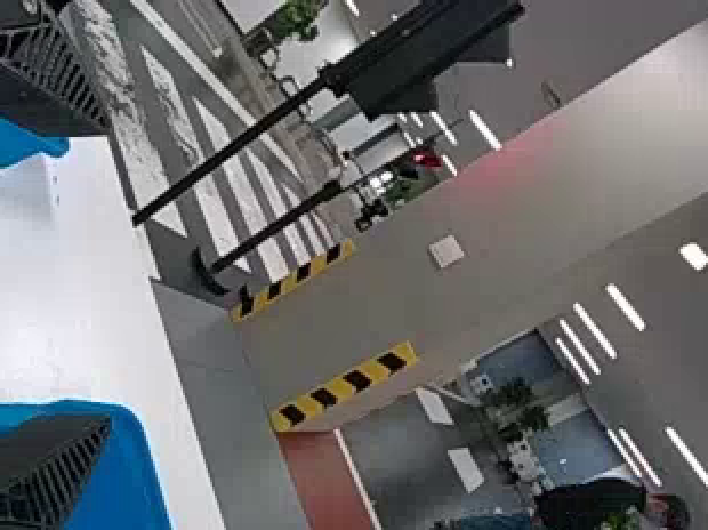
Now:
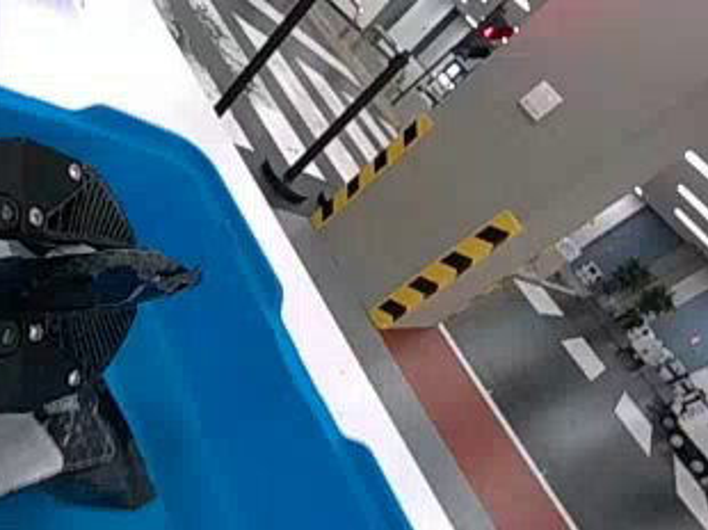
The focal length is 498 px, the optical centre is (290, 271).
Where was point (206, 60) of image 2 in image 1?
[159, 142]
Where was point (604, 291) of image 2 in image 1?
[492, 403]
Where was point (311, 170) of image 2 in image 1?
[240, 263]
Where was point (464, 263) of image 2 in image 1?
[363, 383]
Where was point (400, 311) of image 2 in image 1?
[299, 418]
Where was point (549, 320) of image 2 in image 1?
[439, 429]
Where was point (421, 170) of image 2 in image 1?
[338, 289]
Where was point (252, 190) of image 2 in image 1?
[174, 385]
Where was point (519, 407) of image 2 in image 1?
[397, 521]
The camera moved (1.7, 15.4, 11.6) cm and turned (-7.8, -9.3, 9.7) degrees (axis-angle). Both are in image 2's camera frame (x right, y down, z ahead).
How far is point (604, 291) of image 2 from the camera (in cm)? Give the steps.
Same point in image 1: (492, 403)
Lens distortion: small
Without the rotation = (492, 403) rotated by (7.8, 9.3, -9.7) degrees = (603, 296)
Disparity in y = 296 − 291 = 5 px, too small to triangulate
Depth ≈ 1038.2 cm
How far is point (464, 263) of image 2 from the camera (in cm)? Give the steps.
Same point in image 1: (363, 383)
Lens distortion: small
Without the rotation = (363, 383) rotated by (7.8, 9.3, -9.7) degrees = (459, 296)
Disparity in y = 296 − 263 = 33 px
Pixels from centre = 296 − 271 = 25 px
Depth = (focal length × move down − pixels from centre × move ahead) / disparity = (498 × 15.4 − 25 × 11.6) / 33 = (7669.2 − 290) / 33 = 7379.2 / 33 = 223.6 cm
